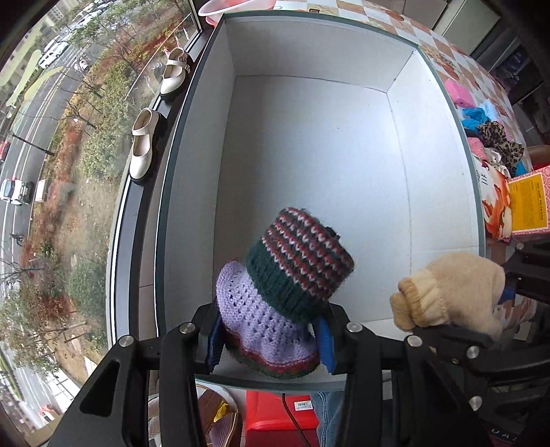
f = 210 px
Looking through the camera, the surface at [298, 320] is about 7.9 cm away.
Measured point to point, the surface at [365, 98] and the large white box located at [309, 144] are 10.9 cm apart.
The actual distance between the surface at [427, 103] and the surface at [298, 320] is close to 22.3 cm.
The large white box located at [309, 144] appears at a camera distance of 19.5 cm.
